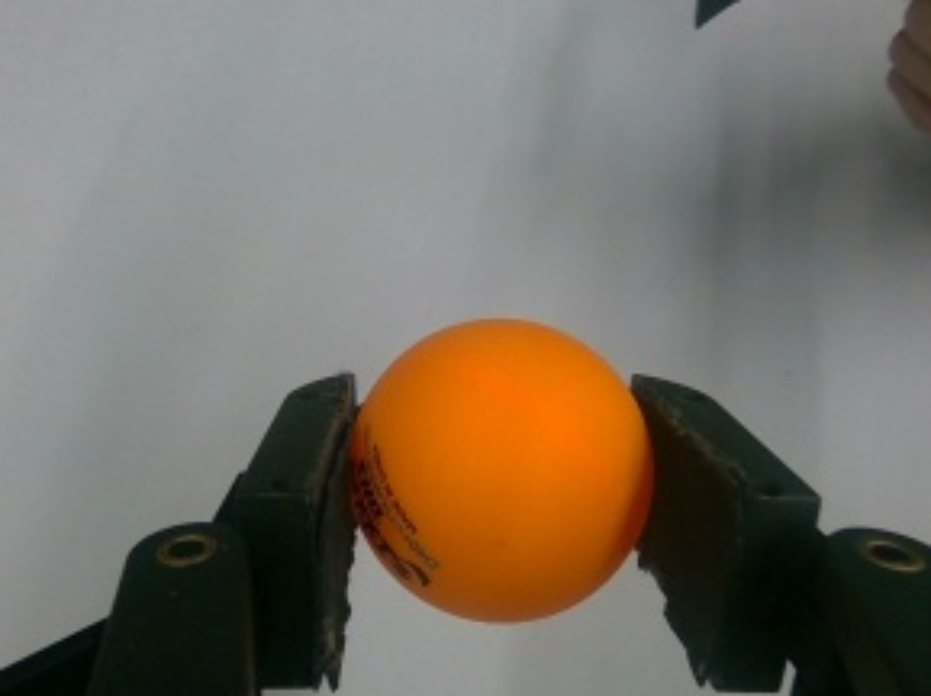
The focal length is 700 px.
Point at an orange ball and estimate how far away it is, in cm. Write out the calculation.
Position in the image: (500, 443)
Opposite edges: (393, 363), (607, 577)
Apparent span = √((607 - 393)² + (577 - 363)²) = 303 px
Real span ≈ 3.3 cm
Depth = focal length × real span / apparent span = 700 × 3.3 / 303 = 7.6 cm
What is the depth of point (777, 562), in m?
0.066
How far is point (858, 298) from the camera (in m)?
0.273
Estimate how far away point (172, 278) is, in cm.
27.2
